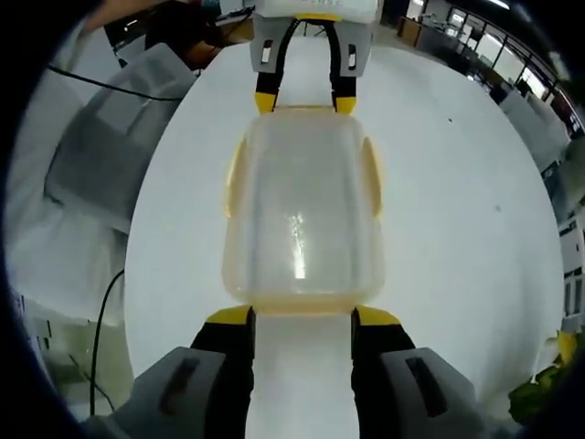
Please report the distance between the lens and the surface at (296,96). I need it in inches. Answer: Around 11.2 inches
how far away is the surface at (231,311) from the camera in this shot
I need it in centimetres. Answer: Around 9.5 centimetres
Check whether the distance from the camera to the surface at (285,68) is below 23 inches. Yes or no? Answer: Yes
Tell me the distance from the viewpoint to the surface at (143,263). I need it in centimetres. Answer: Around 18.7 centimetres
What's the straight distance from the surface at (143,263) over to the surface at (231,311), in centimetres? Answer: Around 19.1 centimetres
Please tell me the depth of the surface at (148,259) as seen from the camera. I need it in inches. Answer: Around 7.5 inches
